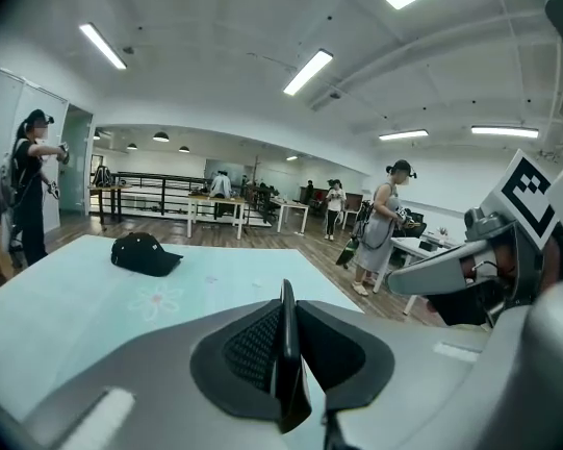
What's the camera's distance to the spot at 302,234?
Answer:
12.7 feet.
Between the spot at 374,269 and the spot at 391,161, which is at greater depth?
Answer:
The spot at 391,161.
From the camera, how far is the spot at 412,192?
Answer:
12.2 feet.
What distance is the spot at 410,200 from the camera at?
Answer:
12.4 feet.
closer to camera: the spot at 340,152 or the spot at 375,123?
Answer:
The spot at 375,123.
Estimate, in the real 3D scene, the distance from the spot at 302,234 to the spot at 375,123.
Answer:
12.2 feet.
